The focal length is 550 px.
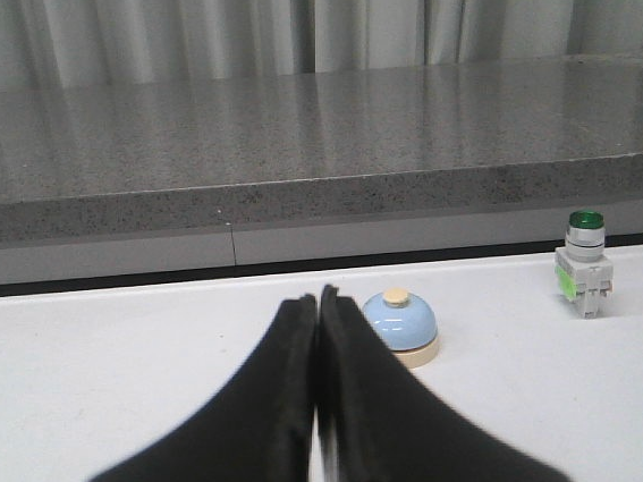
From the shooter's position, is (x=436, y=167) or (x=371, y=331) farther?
(x=436, y=167)

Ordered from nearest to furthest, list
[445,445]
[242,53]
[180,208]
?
1. [445,445]
2. [180,208]
3. [242,53]

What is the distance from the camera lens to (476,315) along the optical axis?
465 millimetres

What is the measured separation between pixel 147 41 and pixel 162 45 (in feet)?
0.095

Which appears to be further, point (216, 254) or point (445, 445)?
point (216, 254)

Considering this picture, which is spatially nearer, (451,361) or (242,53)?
(451,361)

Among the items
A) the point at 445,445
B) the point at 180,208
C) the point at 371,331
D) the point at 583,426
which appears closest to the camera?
the point at 445,445

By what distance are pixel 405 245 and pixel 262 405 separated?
0.480m

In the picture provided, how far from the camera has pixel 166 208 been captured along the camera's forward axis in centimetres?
50.6

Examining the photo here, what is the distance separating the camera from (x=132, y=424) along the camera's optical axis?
37.7cm

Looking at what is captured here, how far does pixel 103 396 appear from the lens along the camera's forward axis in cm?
40.4

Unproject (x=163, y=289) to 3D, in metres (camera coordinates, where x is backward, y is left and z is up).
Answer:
(-0.532, 0.150, -0.046)

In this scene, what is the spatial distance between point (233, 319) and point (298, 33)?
2.338 feet

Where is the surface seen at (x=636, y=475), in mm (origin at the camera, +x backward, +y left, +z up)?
(-319, -174, -129)

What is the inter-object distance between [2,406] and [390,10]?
88.8 cm

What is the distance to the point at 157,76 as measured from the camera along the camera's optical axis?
104.1 centimetres

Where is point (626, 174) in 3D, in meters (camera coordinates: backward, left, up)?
(-0.515, -0.280, 0.062)

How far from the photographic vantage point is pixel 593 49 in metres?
1.121

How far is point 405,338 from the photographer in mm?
407

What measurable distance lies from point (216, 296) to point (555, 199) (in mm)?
328

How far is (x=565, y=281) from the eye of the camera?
0.453m

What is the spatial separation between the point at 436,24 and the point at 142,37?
54.6 cm

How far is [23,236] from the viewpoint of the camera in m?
0.511
